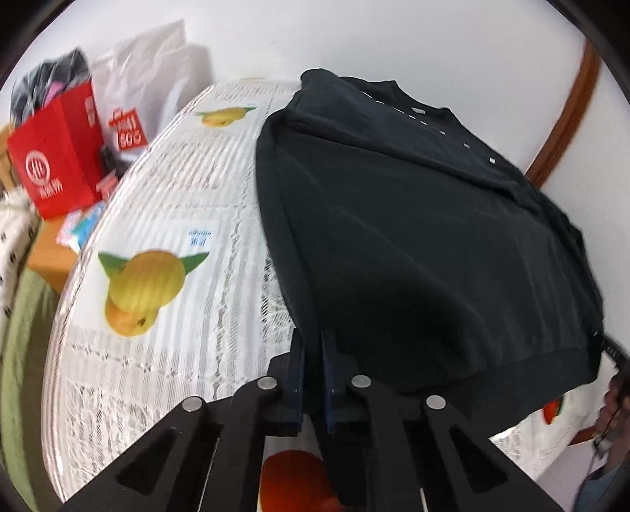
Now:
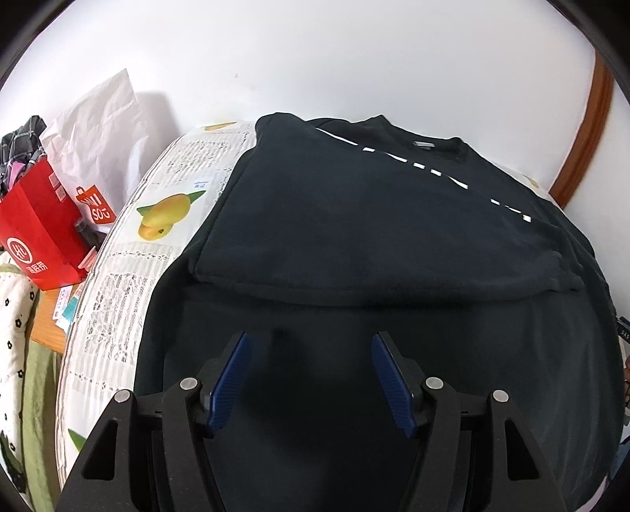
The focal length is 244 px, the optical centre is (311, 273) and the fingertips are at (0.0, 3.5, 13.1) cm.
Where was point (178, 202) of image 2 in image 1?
[235, 109]
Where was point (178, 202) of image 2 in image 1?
[236, 110]
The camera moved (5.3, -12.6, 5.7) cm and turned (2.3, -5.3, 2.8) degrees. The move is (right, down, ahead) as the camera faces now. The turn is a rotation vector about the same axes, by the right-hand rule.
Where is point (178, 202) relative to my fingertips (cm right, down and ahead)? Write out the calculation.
In image 1: (235, 109)
Lens distortion: large, but it mostly cancels out here
With the camera's turn undone = (235, 109) rotated by (-2.3, 5.3, -2.8) degrees = (253, 130)
Shift in x = 253 - 178 = 75 px
Pixels from centre = 253 - 311 = -58 px
Depth = (focal length * move right - pixels from centre * move ahead) / shift = (244 * 5.3 - (-58) * 5.7) / 75 = (1293.2 - (-330.6)) / 75 = 1623.8 / 75 = 21.7 cm
Right of the camera ≈ -13.8 cm
Down from the camera ≈ -7.3 cm
Offset = (right, down, depth) - fingertips = (-13.8, -7.3, 21.7) - (0.0, 3.5, 13.1) = (-13.8, -10.8, 8.6) cm
If I closed now, would that point be between the fingertips? no
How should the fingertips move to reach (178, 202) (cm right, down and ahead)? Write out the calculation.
In image 1: (236, 110)
Lens distortion: large, but it mostly cancels out here
With the camera's turn undone = (236, 110) rotated by (-2.3, 5.3, -2.8) degrees = (254, 131)
Shift in x = 254 - 178 = 76 px
Pixels from centre = 254 - 311 = -57 px
Depth = (focal length * move right - pixels from centre * move ahead) / shift = (244 * 5.3 - (-57) * 5.7) / 76 = (1293.2 - (-324.9)) / 76 = 1618.1 / 76 = 21.3 cm
Right of the camera ≈ -13.4 cm
Down from the camera ≈ -7.1 cm
Offset = (right, down, depth) - fingertips = (-13.4, -7.1, 21.3) - (0.0, 3.5, 13.1) = (-13.4, -10.6, 8.2) cm
If I closed now, would that point be between the fingertips? no
